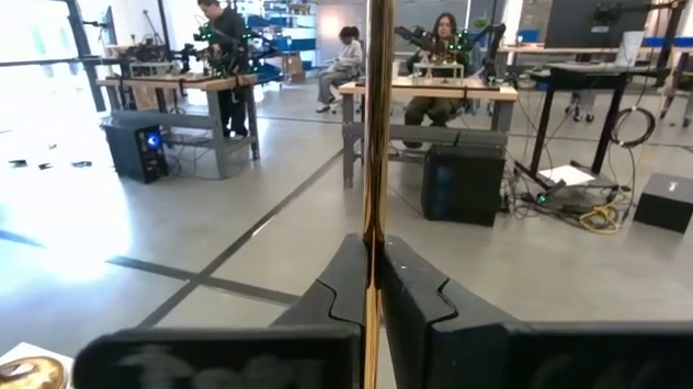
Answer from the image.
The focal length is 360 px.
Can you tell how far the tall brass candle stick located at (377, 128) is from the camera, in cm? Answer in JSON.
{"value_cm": 9.7}
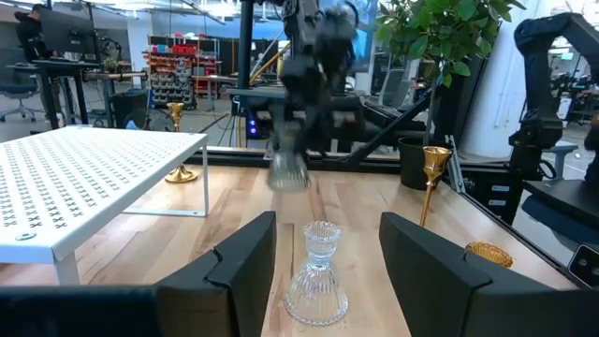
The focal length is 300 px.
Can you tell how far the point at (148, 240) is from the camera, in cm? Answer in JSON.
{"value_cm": 44.8}
